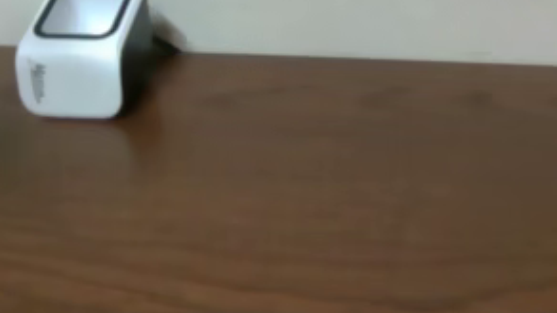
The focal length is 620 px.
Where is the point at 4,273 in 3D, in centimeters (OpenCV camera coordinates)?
(-15.4, 6.6, 35.7)

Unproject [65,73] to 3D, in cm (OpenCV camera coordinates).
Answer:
(-16.4, -6.5, 48.4)

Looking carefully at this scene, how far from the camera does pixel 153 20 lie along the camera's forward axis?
1.990 feet

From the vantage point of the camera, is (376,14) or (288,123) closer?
(288,123)

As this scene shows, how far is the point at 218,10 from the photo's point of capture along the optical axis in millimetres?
590

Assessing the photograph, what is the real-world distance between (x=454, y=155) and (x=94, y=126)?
279 millimetres

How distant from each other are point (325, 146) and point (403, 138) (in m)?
0.060

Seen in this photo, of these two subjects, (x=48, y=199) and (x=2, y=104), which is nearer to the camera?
(x=48, y=199)

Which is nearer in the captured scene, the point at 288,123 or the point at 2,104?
the point at 288,123

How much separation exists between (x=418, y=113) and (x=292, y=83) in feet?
0.389

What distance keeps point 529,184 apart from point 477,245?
0.252 feet

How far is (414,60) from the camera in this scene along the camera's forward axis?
581mm

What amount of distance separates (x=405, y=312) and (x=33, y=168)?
0.281 metres

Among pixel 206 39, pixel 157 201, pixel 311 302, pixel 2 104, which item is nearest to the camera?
pixel 311 302

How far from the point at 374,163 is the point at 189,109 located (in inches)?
6.58

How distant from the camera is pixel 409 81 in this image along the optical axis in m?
0.546

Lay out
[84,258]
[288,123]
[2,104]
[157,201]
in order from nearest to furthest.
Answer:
[84,258]
[157,201]
[288,123]
[2,104]

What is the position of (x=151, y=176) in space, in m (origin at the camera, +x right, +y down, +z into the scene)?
(-0.087, 0.014, 0.435)

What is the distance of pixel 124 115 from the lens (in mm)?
509

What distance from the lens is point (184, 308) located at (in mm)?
329

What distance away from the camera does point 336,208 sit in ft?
1.293

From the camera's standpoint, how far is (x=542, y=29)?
0.545 meters

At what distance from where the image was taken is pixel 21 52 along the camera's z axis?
0.485 m
